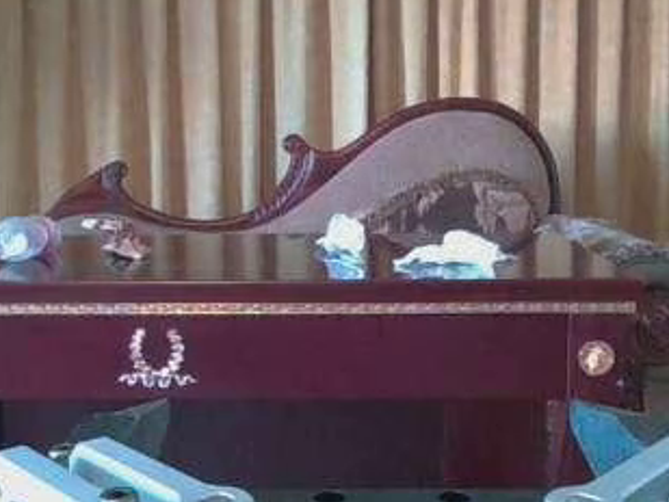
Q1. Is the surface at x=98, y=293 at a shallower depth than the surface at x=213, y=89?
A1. yes

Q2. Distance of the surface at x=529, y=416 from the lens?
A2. Estimated at 149 cm.

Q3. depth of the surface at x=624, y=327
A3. I'd say 103 cm.

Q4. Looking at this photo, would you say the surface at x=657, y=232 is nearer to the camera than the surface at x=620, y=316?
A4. no

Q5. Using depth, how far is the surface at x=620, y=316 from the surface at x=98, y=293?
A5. Roughly 64 cm in a straight line.

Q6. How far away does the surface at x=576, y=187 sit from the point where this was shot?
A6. About 317 cm.

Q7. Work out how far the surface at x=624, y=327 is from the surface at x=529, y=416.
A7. About 50 cm, straight-line.

